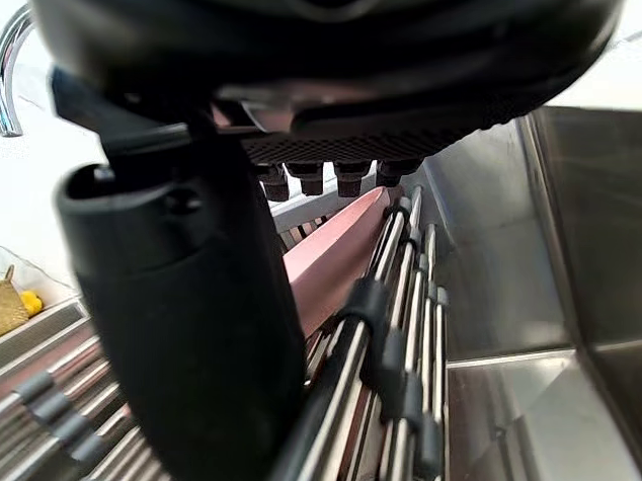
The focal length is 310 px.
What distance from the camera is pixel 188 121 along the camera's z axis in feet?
0.167

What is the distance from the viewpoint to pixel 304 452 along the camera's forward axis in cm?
4.8

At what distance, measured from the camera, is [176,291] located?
0.047 m

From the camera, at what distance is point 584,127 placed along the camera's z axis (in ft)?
0.484

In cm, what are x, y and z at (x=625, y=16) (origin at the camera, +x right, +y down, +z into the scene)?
(27.3, -20.1, 26.0)

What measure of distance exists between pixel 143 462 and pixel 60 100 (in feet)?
0.389

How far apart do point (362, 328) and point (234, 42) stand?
6.1 cm

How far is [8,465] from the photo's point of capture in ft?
0.456

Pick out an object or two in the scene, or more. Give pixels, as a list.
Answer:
- small woven holder (12, 306)

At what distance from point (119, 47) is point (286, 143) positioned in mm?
34

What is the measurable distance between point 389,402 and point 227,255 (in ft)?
0.167

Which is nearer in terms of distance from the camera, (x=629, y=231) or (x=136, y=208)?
(x=136, y=208)

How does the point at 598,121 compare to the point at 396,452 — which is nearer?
the point at 396,452

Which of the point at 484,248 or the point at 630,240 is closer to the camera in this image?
the point at 630,240

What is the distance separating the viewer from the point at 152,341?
4.9 cm

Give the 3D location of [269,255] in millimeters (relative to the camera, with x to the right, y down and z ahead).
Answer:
(-10, 3, 60)

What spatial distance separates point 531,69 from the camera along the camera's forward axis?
0.159 feet

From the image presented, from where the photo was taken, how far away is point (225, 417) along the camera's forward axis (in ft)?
0.177
